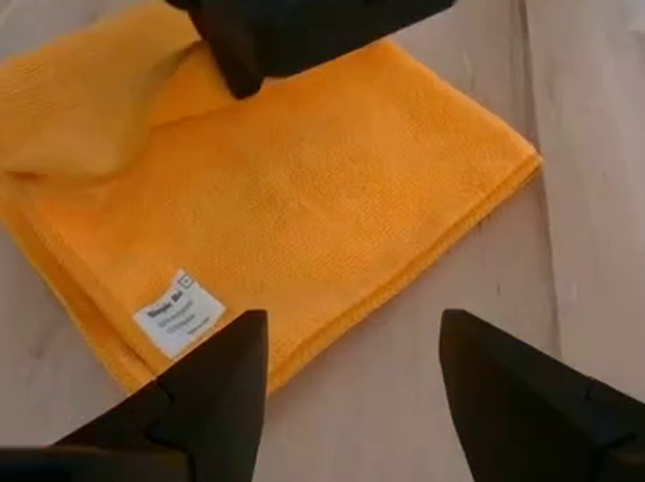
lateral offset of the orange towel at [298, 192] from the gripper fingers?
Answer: left: 0.015m
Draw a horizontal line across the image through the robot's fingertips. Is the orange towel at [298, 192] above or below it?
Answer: above
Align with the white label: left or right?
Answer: left
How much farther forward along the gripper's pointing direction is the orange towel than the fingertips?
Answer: 0.126m
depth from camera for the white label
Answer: 0.194m
